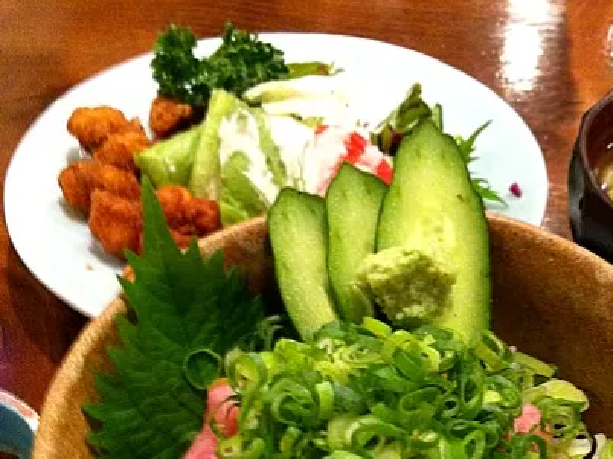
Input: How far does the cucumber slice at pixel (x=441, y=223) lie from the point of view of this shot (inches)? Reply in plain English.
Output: Maybe 13.0 inches.
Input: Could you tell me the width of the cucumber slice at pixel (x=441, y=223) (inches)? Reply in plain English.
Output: roughly 1.0 inches
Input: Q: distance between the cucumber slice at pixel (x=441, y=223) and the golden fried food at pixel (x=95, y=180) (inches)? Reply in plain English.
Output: About 6.6 inches apart.
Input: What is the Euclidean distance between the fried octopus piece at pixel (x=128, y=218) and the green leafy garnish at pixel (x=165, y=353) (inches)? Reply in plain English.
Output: About 5.6 inches.
